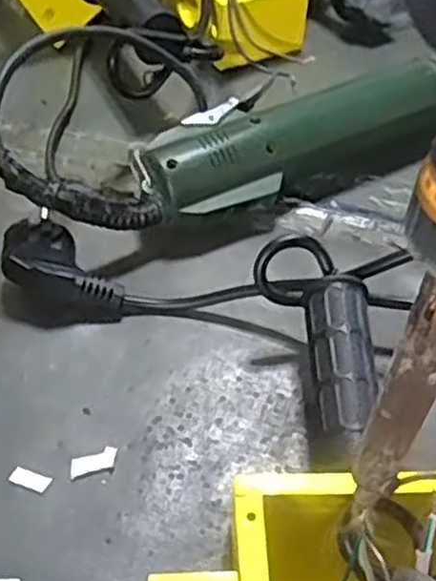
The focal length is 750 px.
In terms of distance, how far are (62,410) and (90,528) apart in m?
0.060

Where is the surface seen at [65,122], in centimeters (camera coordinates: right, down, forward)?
(-9.2, -9.7, 46.6)

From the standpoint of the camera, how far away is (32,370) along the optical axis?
1.139ft

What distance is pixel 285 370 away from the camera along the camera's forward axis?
347mm

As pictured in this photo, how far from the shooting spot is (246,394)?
13.38 inches

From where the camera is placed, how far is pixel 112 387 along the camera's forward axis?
1.125 feet

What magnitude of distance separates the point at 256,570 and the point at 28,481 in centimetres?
11.4

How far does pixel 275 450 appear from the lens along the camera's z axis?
0.320 m

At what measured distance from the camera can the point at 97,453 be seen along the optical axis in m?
0.316

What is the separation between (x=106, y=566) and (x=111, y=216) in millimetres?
171

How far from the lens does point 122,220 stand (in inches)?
14.87

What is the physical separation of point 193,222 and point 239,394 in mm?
97

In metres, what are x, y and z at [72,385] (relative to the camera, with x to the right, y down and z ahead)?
(-0.068, 0.045, 0.342)

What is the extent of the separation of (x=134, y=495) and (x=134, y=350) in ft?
0.256

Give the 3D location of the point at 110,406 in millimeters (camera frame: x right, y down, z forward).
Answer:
(-50, 54, 335)

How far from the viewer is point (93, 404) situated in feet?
1.101

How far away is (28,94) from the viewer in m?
0.485
